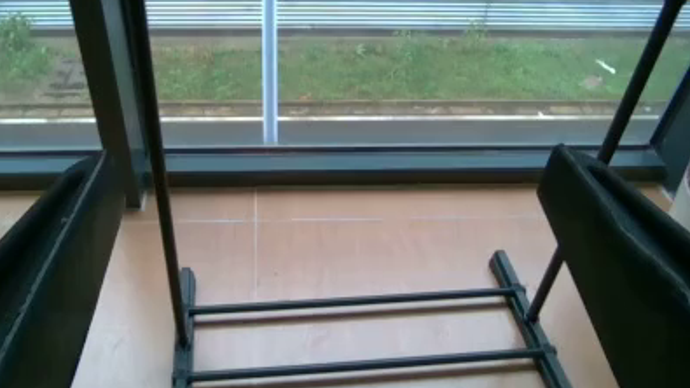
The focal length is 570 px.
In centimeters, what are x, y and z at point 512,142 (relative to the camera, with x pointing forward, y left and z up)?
(109.9, -31.1, 9.7)

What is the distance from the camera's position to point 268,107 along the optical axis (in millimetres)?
1036

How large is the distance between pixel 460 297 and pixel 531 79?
0.518 meters

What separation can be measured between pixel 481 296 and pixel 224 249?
359 millimetres

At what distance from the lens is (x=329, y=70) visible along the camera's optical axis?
3.435ft

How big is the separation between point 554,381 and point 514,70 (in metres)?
0.620

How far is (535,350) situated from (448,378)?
0.363 ft

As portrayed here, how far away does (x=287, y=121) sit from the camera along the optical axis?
1056 millimetres

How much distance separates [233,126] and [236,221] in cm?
23.9

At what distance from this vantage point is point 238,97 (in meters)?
1.009

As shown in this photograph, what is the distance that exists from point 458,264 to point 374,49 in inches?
17.28

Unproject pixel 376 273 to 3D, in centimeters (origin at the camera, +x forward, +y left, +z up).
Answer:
(80.8, -4.3, -11.1)

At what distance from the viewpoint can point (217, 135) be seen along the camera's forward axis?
3.387ft

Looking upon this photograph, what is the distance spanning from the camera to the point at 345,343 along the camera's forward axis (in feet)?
2.318

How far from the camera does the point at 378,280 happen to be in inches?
31.32

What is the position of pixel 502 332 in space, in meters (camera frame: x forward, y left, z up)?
(0.741, -0.197, -0.175)

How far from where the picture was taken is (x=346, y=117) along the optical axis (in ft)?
3.559

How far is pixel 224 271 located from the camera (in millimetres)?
780
